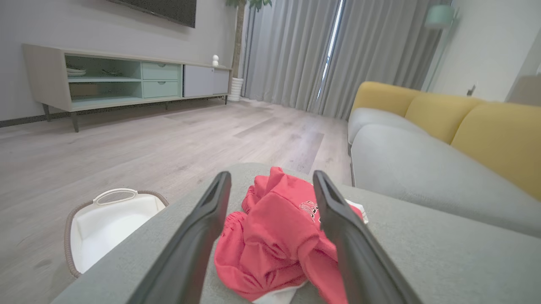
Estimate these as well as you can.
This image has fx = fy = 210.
Question: I need the depth offset of the point at (280, 138) relative to the point at (465, 116), please. Answer in centimetres. Spell it out.
Answer: sixty centimetres

Question: I need the depth offset of the point at (98, 28) relative to the point at (61, 27), please. Answer in centimetres. Spell it out.
Answer: twenty-two centimetres

Question: I need the depth offset of the point at (400, 82) relative to the point at (126, 60), please. Answer in centimetres. Spell it out.
Answer: one hundred sixty-one centimetres

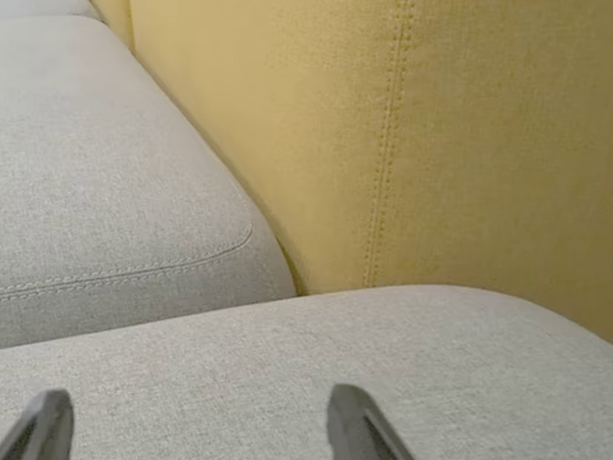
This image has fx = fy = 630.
Question: I need the depth offset of the point at (160, 121) relative to the point at (540, 373), please. Answer in centimetres. Spell it out.
Answer: thirty-nine centimetres

Question: I need the depth offset of the point at (579, 356) relative to the point at (588, 452), please. Answer in centimetres. Spell it out.
Answer: eight centimetres

Question: I need the depth offset of the point at (46, 92) relative to the point at (68, 306), please. Answer in centimetres. Spell it out.
Answer: thirty-two centimetres

